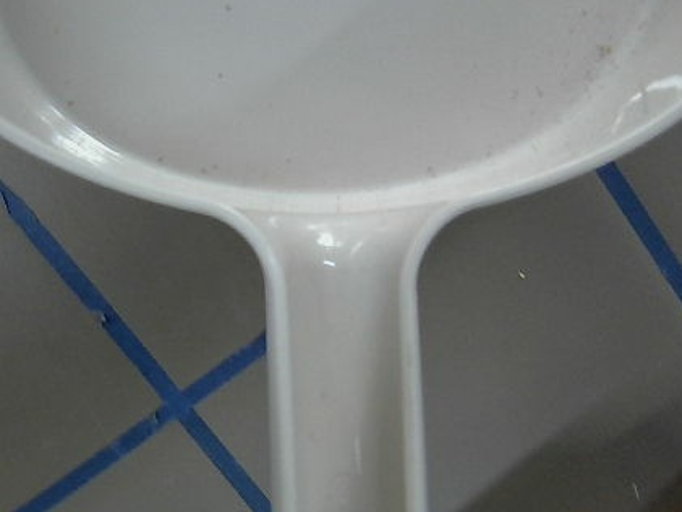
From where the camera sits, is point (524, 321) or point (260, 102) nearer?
point (260, 102)

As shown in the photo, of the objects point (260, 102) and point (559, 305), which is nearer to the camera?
point (260, 102)

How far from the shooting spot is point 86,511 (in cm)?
36.8

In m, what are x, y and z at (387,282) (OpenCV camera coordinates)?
(0.009, 0.005, 0.150)

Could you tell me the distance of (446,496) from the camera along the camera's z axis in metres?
0.387

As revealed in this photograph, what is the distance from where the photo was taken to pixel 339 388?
143mm

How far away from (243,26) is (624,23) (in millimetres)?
103

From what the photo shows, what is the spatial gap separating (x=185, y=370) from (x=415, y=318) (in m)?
0.240

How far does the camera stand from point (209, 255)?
0.360 m

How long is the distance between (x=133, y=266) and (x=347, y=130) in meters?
0.179

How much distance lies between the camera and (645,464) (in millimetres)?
396

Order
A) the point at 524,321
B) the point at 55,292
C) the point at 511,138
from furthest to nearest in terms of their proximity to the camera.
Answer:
the point at 524,321 → the point at 55,292 → the point at 511,138

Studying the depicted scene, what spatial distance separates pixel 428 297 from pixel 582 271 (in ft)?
0.251

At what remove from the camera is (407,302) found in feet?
0.482

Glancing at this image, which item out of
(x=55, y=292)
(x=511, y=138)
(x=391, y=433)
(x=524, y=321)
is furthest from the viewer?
(x=524, y=321)

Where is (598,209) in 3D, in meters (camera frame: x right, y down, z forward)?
(0.124, -0.022, 0.377)

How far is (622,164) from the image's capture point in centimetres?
37.6

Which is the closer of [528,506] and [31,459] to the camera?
[31,459]

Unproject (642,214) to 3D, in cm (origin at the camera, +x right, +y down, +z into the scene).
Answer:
(14.6, -2.0, 37.9)

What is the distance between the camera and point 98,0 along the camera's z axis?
211 mm

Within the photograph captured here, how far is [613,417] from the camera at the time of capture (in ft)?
1.281

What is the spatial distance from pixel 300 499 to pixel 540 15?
0.151 m

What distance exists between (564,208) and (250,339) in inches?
6.50
